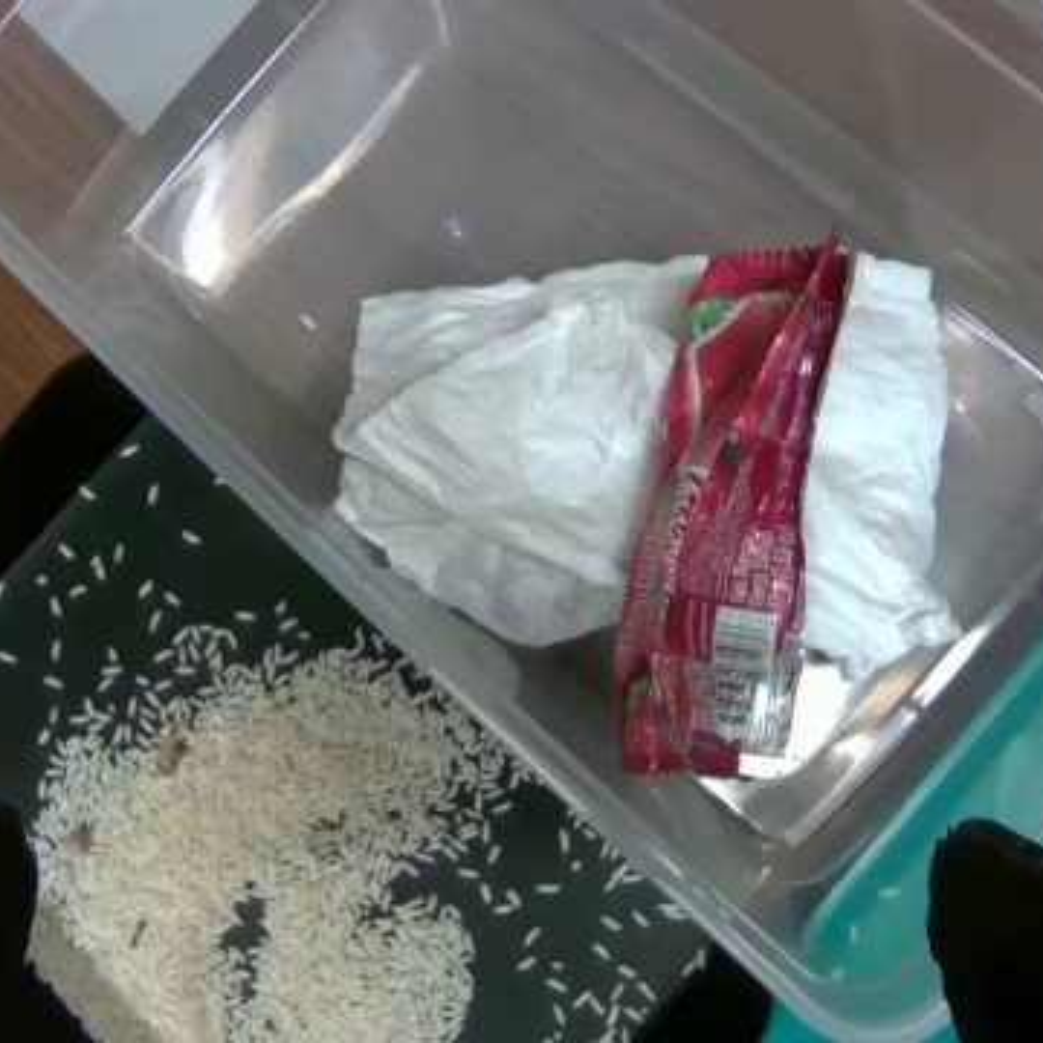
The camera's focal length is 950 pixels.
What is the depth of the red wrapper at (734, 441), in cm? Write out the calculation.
True span ≈ 12.7 cm
Endpoints: (694, 770), (758, 253)
Apparent span = √((758 − 694)² + (770 − 253)²) = 521 px
Distance from the camera = focal length × true span ÷ apparent span = 950 × 12.7 ÷ 521 = 23.2 cm
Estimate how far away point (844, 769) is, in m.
0.275
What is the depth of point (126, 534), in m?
0.312
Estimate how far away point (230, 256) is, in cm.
31.2
